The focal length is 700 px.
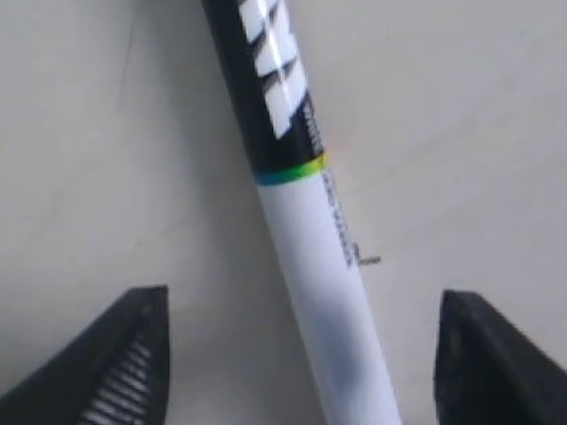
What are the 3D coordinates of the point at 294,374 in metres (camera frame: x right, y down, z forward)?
(0.002, 0.036, 0.160)

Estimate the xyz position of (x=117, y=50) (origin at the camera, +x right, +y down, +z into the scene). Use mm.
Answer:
(-33, -32, 139)

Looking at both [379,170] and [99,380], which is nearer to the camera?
[99,380]

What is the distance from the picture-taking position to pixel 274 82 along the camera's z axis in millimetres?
123

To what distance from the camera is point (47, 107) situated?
14.4 cm

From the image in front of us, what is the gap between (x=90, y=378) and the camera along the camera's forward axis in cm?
8.8

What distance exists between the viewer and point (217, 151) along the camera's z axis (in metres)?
0.14

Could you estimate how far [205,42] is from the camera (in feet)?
0.45

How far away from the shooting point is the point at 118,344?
0.10 m

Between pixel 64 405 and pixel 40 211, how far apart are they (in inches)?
3.06

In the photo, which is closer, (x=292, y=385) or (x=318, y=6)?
(x=318, y=6)

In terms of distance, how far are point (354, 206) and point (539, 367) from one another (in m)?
0.06

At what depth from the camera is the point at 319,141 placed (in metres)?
0.13

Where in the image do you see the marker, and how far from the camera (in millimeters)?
(305, 218), 133 millimeters

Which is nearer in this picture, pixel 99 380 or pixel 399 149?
pixel 99 380

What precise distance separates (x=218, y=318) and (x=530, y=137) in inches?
3.00

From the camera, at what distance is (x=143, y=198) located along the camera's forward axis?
14.9 cm

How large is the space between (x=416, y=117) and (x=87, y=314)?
0.08m
